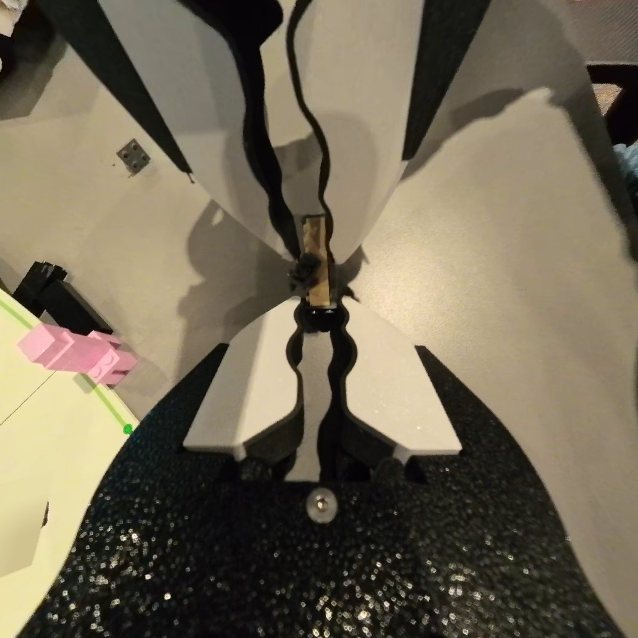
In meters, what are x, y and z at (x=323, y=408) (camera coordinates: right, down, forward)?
(0.002, 0.045, 0.134)

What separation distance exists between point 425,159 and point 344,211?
114 mm

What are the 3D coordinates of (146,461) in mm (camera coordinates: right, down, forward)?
(-39, 32, 60)

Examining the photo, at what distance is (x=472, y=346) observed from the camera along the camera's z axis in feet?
0.444

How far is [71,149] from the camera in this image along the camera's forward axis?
0.199m

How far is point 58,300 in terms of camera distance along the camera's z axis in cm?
15.4

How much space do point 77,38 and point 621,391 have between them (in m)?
0.228

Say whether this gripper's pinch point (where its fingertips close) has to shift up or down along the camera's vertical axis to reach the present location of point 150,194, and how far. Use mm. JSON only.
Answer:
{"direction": "up", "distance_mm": 75}

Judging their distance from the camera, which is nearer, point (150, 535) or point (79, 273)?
point (150, 535)

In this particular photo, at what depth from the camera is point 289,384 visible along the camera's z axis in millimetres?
79

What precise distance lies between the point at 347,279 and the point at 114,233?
0.155 meters

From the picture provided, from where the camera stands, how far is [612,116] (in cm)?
31.5

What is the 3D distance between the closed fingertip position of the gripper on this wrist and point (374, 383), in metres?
0.072

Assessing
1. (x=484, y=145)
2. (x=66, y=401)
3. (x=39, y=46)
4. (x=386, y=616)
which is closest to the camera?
(x=386, y=616)

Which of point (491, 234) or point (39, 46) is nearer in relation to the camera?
point (491, 234)

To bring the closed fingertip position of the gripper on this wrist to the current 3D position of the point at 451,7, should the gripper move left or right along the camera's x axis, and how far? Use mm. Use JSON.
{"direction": "right", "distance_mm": 26}

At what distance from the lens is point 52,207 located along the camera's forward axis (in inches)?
7.28

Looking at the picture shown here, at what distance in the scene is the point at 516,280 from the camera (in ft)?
0.468

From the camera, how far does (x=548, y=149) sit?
0.163 m

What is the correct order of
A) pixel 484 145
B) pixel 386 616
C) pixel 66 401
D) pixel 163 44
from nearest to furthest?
pixel 386 616, pixel 163 44, pixel 66 401, pixel 484 145

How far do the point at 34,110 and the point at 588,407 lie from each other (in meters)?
0.420

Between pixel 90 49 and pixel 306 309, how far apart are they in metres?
0.101

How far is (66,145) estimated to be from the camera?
201 mm

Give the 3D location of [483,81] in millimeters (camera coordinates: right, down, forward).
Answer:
(112, -162, 182)

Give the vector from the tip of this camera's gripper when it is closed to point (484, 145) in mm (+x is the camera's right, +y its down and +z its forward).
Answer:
(104, -100, 24)
